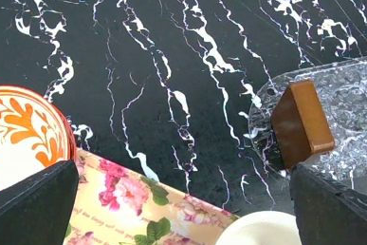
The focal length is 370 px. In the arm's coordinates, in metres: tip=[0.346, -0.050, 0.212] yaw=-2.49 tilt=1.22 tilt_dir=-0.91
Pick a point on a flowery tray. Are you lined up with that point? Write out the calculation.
Flowery tray: at (118, 224)
Going straight down, the gripper lands at: (185, 222)
Offset right in the image ~ -0.060 m
Offset up in the image ~ -0.002 m
Image right, in the arm's axes = (cos(yaw), sin(yaw)) = (cos(-2.49), sin(-2.49)) = (-0.795, -0.606)
Image up, in the arm's axes = (-sin(yaw), cos(yaw)) = (0.606, -0.795)
Move = offset right * image right + offset up * image up = -0.060 * (-0.795, -0.606) + (-0.002) * (0.606, -0.795) = (0.046, 0.038) m
Target = tip + move = (0.346, -0.050) + (0.046, 0.038) = (0.392, -0.012) m
Length of the move = sqrt(0.046**2 + 0.038**2) = 0.060 m
Lined up (within 0.02 m)? 0.060 >= 0.02, so no
